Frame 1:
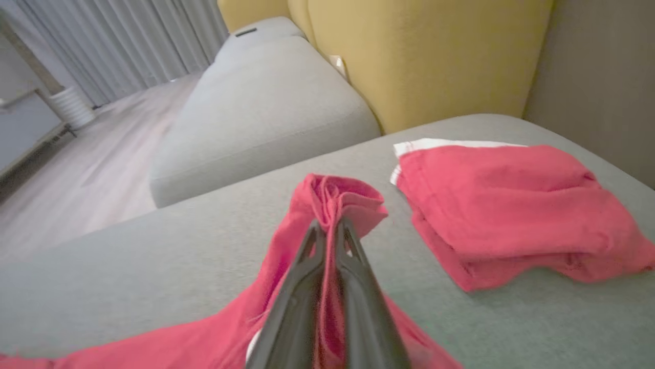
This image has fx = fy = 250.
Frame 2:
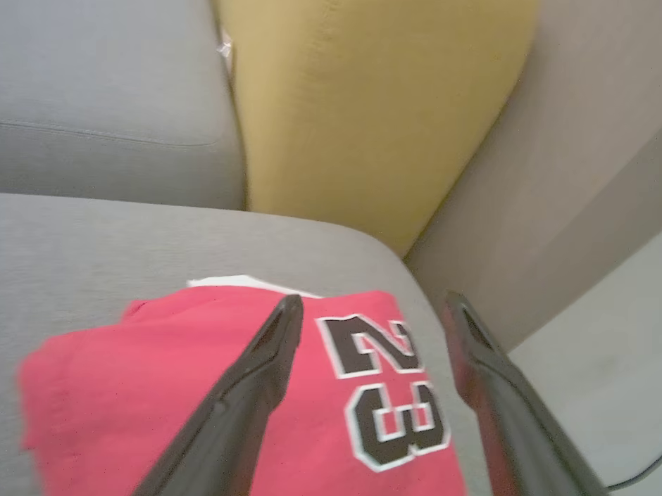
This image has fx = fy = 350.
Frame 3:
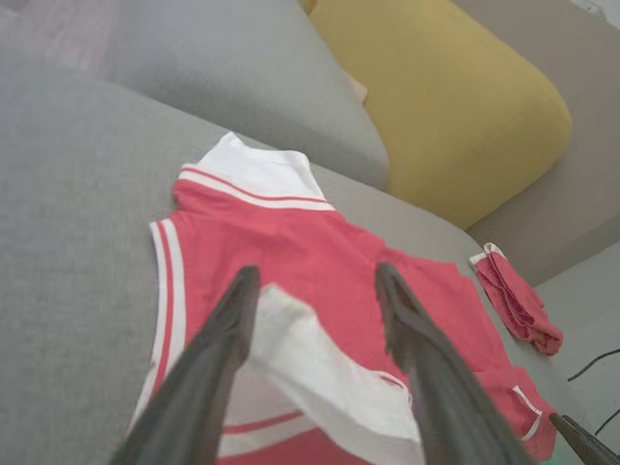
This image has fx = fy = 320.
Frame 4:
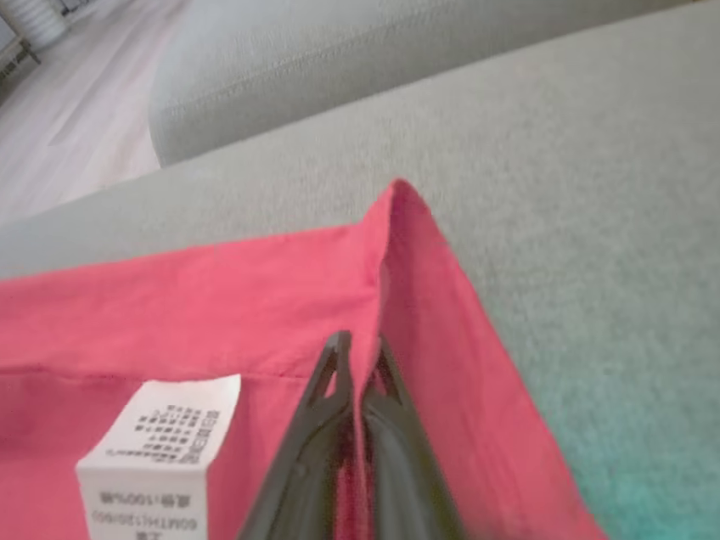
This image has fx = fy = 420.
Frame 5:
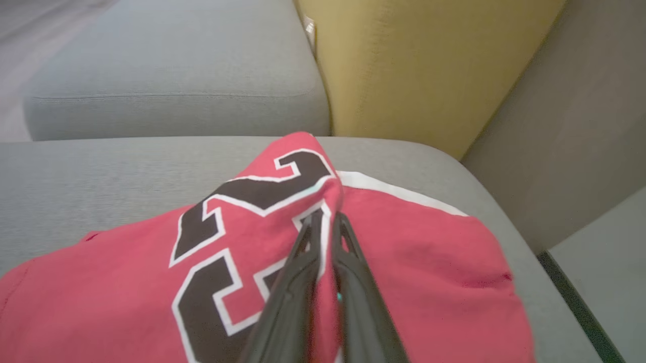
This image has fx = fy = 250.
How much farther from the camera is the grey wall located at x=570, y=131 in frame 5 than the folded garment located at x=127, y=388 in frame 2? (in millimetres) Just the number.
207

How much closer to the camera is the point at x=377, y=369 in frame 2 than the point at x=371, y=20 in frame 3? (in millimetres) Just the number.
862

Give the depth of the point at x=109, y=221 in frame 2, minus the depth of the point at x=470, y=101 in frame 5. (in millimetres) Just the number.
-125

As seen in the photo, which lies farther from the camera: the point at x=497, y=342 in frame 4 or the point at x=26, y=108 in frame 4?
point at x=26, y=108 in frame 4

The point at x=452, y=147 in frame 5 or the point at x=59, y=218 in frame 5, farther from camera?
point at x=452, y=147 in frame 5

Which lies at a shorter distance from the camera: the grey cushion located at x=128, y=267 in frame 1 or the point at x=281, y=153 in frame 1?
grey cushion located at x=128, y=267 in frame 1

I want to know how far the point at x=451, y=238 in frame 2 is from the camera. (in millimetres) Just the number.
586

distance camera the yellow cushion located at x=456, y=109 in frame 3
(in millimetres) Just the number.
725

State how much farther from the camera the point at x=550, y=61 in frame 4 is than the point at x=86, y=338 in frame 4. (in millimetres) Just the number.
73

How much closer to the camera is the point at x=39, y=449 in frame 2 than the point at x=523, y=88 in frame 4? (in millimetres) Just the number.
47

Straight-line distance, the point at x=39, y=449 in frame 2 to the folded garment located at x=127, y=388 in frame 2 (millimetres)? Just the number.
41

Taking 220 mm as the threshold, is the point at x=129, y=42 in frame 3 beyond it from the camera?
Yes.

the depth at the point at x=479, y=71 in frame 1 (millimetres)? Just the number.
463

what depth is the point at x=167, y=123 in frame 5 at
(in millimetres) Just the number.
430

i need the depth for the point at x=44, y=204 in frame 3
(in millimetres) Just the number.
176

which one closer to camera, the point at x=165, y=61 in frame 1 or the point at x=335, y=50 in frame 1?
point at x=335, y=50 in frame 1

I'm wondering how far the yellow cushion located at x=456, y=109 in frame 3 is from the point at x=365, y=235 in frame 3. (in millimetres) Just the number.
568

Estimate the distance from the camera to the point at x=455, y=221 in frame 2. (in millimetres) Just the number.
576

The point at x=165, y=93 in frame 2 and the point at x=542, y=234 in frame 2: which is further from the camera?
point at x=165, y=93 in frame 2

